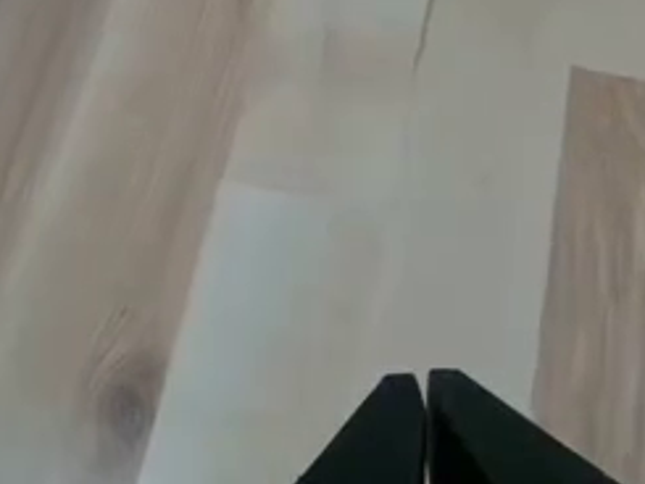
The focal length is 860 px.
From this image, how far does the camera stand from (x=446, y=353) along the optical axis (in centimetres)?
20.8

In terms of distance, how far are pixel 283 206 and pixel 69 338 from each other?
0.204 ft

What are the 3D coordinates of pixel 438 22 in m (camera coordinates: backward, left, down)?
(-0.246, -0.033, -0.063)

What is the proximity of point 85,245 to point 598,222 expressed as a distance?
0.133m

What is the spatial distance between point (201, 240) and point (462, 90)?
0.273 feet

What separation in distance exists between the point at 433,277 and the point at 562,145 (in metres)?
0.054

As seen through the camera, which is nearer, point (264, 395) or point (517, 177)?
point (264, 395)

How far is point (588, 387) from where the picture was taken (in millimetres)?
206

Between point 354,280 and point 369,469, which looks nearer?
point 369,469

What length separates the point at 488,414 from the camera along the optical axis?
0.292 feet

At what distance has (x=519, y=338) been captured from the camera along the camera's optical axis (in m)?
0.210

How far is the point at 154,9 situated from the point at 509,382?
14.2 cm

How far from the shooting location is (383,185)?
8.88 inches

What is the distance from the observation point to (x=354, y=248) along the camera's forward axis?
21.9cm

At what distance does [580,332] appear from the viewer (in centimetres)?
21.1

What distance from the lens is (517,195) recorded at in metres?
0.225

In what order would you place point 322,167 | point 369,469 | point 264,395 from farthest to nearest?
point 322,167 > point 264,395 > point 369,469

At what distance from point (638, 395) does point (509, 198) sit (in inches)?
2.35

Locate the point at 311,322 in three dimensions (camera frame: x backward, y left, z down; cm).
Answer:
(-21.1, 0.2, 2.0)

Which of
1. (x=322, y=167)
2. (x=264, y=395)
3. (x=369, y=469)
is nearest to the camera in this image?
(x=369, y=469)

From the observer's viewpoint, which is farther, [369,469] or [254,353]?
[254,353]

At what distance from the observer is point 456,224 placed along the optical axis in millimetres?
222

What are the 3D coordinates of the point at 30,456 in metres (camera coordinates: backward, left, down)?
(-0.196, 0.067, 0.050)
